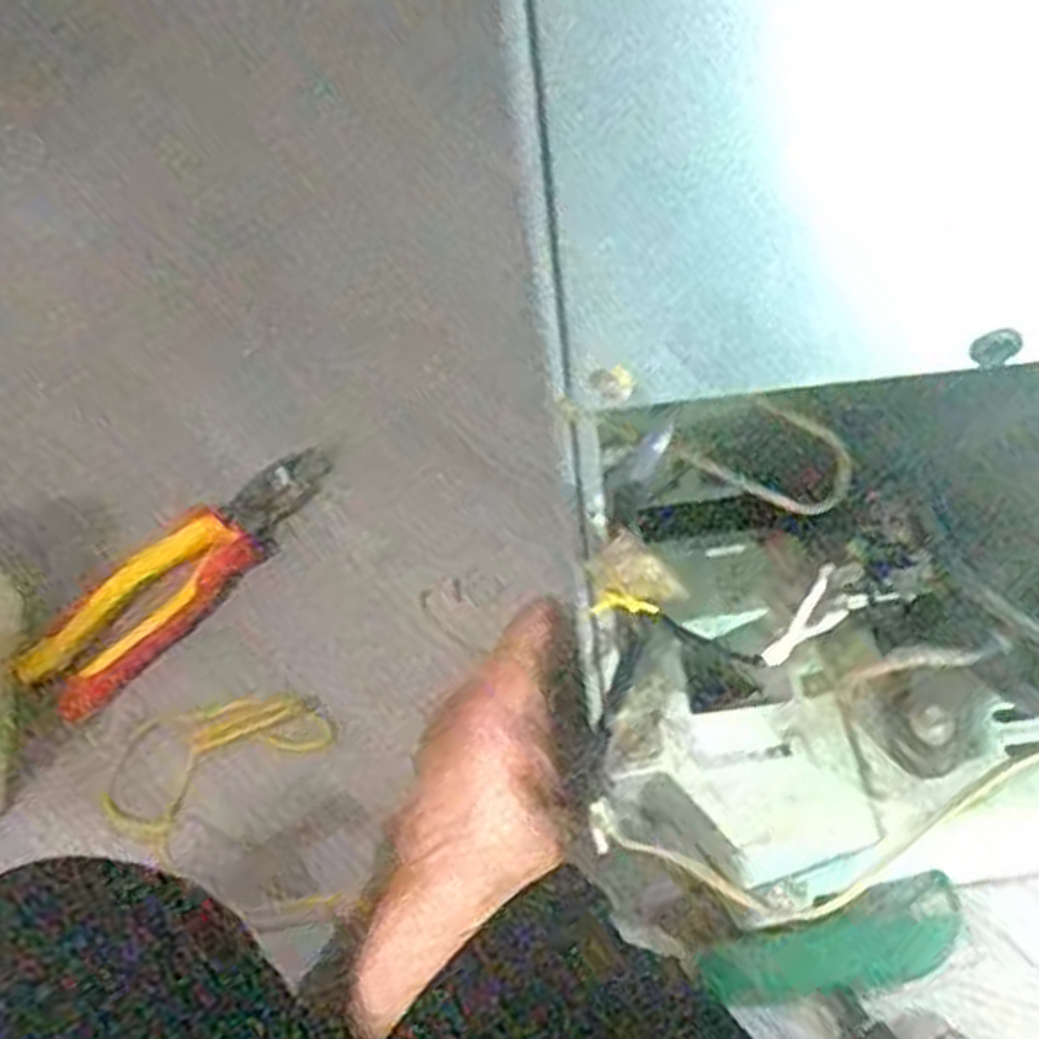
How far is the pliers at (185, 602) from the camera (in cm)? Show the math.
Edge pixels: (35, 689), (318, 446)
Physical size across the line of sight ~ 21.4 cm
Apparent size = sqrt((318 - 35)**2 + (689 - 446)**2) = 373 px
Focal length ~ 1190 px
Depth = focal length * physical size / apparent size = 1190 * 21.4 / 373 = 68.3 cm
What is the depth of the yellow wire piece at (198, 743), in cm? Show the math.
Edge pixels: (112, 828), (306, 696)
Physical size across the line of sight ~ 12.3 cm
Apparent size = sqrt((306 - 112)**2 + (828 - 696)**2) = 235 px
Depth = focal length * physical size / apparent size = 1190 * 12.3 / 235 = 62.3 cm
